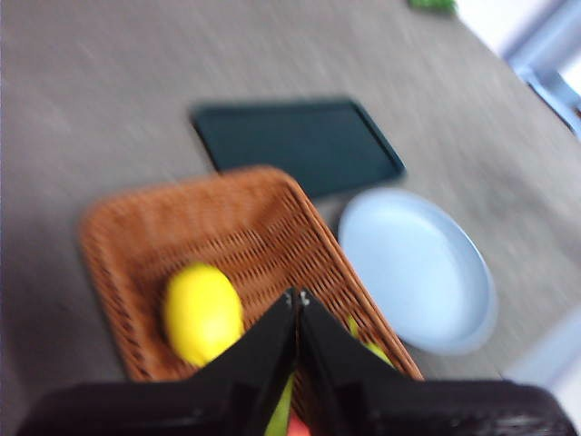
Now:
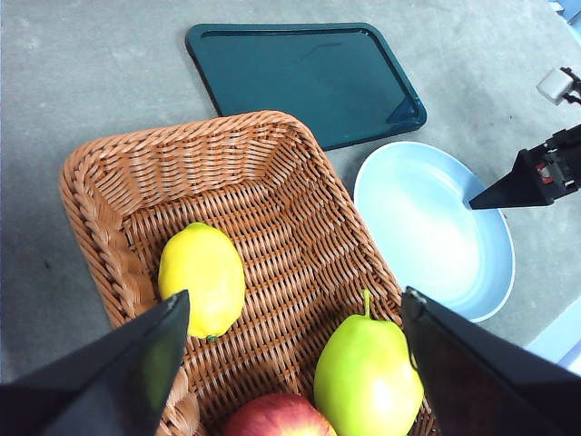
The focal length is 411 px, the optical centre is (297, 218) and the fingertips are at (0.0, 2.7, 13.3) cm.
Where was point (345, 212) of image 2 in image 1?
[330, 250]
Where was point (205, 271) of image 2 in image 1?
[206, 306]
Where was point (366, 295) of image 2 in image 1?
[351, 323]
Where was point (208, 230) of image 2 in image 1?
[207, 270]
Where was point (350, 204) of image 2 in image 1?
[335, 244]
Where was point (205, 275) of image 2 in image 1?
[206, 309]
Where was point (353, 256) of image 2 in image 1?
[339, 290]
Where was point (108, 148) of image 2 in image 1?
[123, 207]
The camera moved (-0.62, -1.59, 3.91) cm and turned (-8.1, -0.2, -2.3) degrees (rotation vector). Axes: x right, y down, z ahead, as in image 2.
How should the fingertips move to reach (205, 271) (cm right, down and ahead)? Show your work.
In image 1: (206, 306)
Lens distortion: small
Corrected for the turn = (206, 306) rotated by (8.1, 0.2, 2.3) degrees = (207, 243)
Parallax in y = 243 − 271 = -28 px
Pixels from centre = 243 − 218 = 25 px
Depth = (focal length × move down − pixels from centre × move ahead) / parallax = (411 × (-1.59) − 25 × 3.91) / (-28) = (-653.49 − 97.75) / (-28) = -751.24 / (-28) = 26.8 cm
Right of the camera = (x − centre x) × depth / focal length = (205 − 297) × 26.8 / 411 = -6.0 cm
Down from the camera = (y − centre y) × depth / focal length = (271 − 218) × 26.8 / 411 = 3.5 cm
Offset = (right, down, depth) − fingertips = (-6.0, 3.5, 26.8) − (0.0, 2.7, 13.3) = (-6.0, 0.8, 13.5) cm
Between the fingers? no
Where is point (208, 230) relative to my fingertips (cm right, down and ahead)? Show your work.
In image 1: (207, 270)
Lens distortion: small
Corrected for the turn = (207, 270) rotated by (8.1, 0.2, 2.3) degrees = (208, 208)
Parallax in y = 208 − 230 = -22 px
Pixels from centre = 208 − 218 = -10 px
Depth = (focal length × move down − pixels from centre × move ahead) / parallax = (411 × (-1.59) − (-10) × 3.91) / (-22) = (-653.49 − (-39.1)) / (-22) = -614.39 / (-22) = 27.9 cm
Right of the camera = (x − centre x) × depth / focal length = (208 − 297) × 27.9 / 411 = -6.0 cm
Down from the camera = (y − centre y) × depth / focal length = (230 − 218) × 27.9 / 411 = 0.8 cm
Offset = (right, down, depth) − fingertips = (-6.0, 0.8, 27.9) − (0.0, 2.7, 13.3) = (-6.0, -1.9, 14.6) cm
Between the fingers? no
